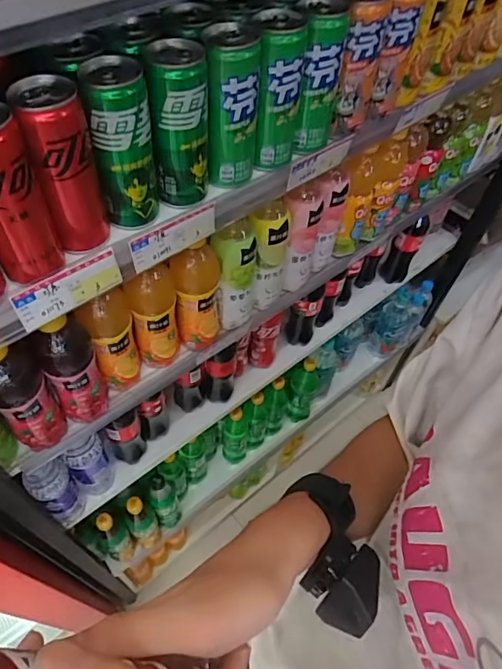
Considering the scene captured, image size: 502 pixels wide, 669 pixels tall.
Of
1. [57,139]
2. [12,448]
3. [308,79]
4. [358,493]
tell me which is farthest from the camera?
[12,448]

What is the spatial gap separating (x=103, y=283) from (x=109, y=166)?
0.110 meters

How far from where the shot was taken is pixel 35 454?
581mm

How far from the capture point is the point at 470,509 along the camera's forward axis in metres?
0.266

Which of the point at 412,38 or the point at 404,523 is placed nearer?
the point at 404,523

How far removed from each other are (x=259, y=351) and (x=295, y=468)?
841mm

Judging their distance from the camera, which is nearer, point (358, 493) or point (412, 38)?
point (358, 493)

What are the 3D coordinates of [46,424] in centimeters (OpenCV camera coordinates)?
(-25.1, 11.0, 54.8)

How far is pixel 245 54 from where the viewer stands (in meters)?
0.412

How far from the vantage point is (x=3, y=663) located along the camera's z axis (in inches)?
5.91

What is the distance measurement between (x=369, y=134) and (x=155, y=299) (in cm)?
34.1

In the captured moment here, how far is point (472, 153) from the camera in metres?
0.899

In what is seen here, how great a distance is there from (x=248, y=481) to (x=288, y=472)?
0.198 meters

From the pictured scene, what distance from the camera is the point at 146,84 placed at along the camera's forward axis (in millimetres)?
399

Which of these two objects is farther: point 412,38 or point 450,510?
point 412,38

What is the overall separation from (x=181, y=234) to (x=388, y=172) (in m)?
0.405

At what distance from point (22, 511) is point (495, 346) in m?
0.594

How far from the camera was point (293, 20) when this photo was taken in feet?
1.480

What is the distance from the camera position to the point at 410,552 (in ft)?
0.971

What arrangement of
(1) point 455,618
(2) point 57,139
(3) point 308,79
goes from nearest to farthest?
(1) point 455,618 < (2) point 57,139 < (3) point 308,79

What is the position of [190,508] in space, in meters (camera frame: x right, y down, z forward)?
(-0.153, 0.421, 1.117)

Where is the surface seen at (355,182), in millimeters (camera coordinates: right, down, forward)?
(153, -227, 715)

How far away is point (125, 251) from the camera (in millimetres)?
456
